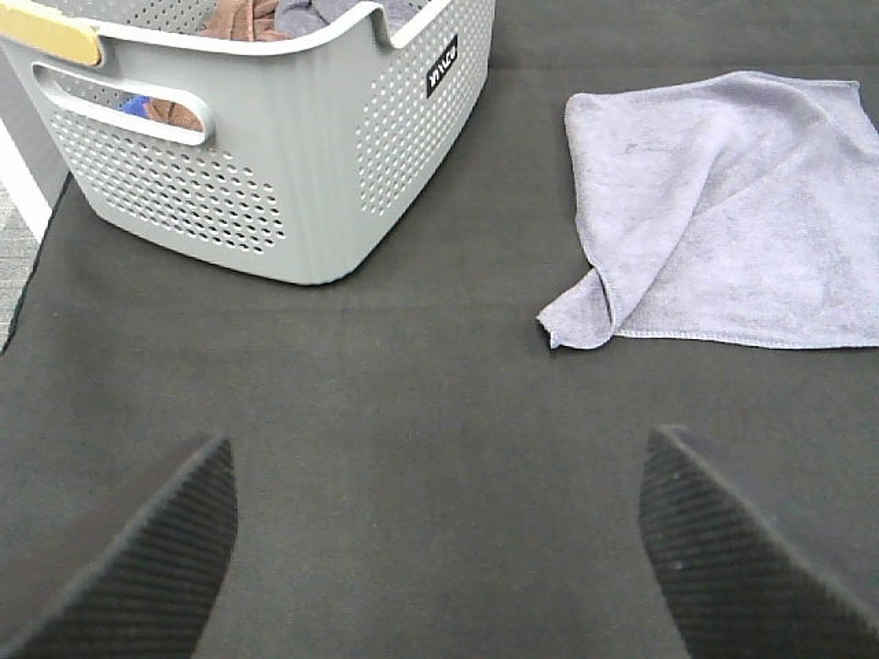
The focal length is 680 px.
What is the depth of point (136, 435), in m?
0.409
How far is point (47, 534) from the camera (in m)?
0.368
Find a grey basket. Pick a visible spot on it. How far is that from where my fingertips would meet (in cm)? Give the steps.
Where the fingertips would meet: at (436, 477), depth ≈ 12.1 cm
Grey basket: at (295, 165), depth ≈ 39.6 cm
Ahead = object depth − fingertip depth = 39.6 − 12.1 = 27.5 cm
Right of the fingertips ≈ -8.2 cm
Down from the fingertips ≈ -11.0 cm
Straight-line distance = √(ahead² + right² + down²) = √(27.5² + (-8.2)² + (-11.0)²) = 30.7 cm
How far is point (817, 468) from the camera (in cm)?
40.0
